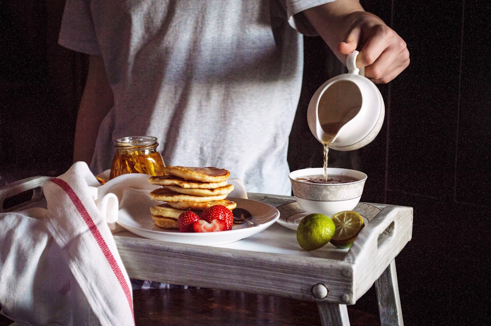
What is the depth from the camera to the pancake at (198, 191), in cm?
147.6
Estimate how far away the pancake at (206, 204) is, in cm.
147.4
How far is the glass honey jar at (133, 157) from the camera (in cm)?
163.8
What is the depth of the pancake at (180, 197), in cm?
147.3
